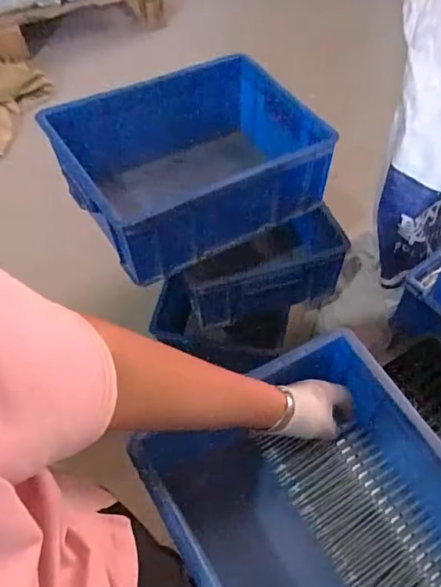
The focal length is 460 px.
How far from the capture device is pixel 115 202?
3.127 ft

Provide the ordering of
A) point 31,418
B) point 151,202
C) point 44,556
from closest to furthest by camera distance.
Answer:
point 31,418, point 44,556, point 151,202

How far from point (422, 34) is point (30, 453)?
764 millimetres

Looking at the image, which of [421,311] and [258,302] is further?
[258,302]

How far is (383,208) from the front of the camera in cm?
84.1

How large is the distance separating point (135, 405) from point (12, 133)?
4.517 ft

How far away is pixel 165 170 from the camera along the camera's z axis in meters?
0.917

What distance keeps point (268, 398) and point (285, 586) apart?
0.250 metres

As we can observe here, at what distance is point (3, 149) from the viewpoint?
1.551m

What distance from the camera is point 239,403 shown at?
46.3 centimetres

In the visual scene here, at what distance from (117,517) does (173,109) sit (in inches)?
26.34

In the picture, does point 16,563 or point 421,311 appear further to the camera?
point 421,311

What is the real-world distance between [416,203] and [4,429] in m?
0.751

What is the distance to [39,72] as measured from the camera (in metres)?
1.735

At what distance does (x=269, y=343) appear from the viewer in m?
0.994

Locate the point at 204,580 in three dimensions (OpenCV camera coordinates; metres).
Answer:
(-0.015, 0.271, 0.406)

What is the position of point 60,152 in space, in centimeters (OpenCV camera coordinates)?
(-26.2, -22.9, 87.8)

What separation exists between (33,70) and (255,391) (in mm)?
1624

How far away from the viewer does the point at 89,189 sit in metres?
0.910

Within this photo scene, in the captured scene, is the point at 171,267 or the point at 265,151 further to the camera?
the point at 171,267

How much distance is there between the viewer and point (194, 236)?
37.80 inches

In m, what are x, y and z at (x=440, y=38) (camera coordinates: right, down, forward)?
(0.321, -0.360, 0.691)

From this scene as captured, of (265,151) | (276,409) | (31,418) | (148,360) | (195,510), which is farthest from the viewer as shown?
(265,151)
